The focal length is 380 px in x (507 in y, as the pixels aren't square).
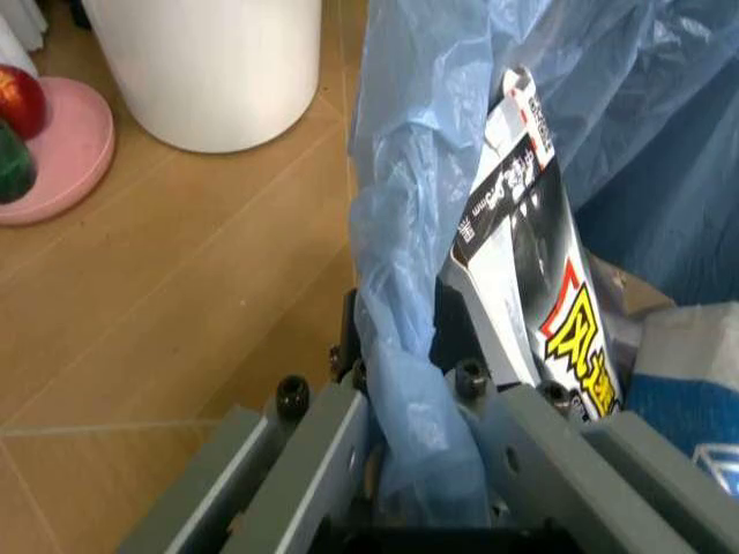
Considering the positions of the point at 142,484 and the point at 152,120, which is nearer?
the point at 142,484

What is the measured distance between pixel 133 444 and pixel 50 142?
0.385 metres

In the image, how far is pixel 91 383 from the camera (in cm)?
45.5

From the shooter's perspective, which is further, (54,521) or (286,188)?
(286,188)

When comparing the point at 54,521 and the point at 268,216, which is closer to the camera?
the point at 54,521

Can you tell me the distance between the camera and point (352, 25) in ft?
2.615

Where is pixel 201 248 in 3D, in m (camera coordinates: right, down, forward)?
(-0.241, -0.033, 0.545)

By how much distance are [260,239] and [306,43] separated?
24.4cm

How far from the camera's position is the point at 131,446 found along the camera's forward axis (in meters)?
0.434

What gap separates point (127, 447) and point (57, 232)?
0.270 m

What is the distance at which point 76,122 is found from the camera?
0.580m

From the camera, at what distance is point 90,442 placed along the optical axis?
0.430m

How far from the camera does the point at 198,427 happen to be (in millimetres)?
450

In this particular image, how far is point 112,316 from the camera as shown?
0.490 m

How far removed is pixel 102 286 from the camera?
19.88 inches

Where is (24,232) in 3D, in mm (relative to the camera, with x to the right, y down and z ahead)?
(-479, -48, 523)

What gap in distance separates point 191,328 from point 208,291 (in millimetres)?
45
